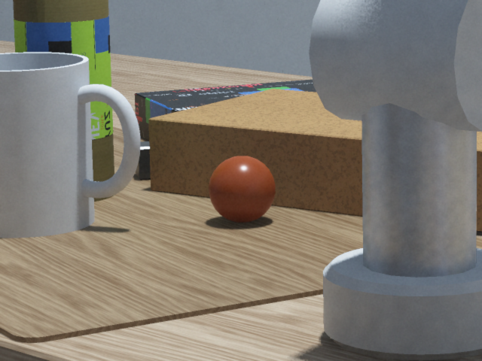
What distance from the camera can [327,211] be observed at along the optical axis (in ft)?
3.829

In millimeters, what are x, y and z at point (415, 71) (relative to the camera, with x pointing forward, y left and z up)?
(845, -77, 48)

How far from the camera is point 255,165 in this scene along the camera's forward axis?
1.131 meters

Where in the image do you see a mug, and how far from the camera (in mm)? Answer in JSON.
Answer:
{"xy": [54, 144], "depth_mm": 1114}

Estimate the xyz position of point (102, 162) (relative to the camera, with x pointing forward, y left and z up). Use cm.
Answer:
(121.5, 8.7, 1.2)

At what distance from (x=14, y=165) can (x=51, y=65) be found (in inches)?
3.61

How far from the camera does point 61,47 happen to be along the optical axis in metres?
1.188

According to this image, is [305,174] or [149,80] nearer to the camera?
[305,174]

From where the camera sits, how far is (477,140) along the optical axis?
1130 mm

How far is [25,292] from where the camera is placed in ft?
3.256

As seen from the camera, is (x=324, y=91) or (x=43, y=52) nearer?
(x=324, y=91)

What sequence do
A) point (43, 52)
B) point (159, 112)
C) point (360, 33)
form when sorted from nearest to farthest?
point (360, 33) → point (43, 52) → point (159, 112)

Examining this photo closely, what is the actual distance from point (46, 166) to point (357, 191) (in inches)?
7.37

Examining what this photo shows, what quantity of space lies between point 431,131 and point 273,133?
1.063 feet

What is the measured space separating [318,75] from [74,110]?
0.278m

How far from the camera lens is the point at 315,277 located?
1.011 metres

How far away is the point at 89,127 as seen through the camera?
3.745ft

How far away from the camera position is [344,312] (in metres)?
0.879
